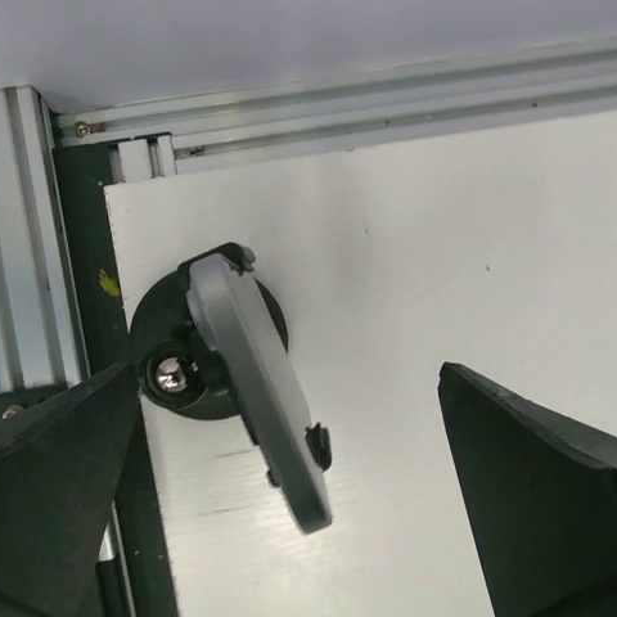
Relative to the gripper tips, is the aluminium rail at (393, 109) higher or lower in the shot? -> higher
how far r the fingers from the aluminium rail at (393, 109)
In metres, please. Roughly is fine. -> 0.32 m
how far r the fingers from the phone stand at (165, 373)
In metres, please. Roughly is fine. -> 0.06 m
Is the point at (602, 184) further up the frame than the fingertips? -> yes
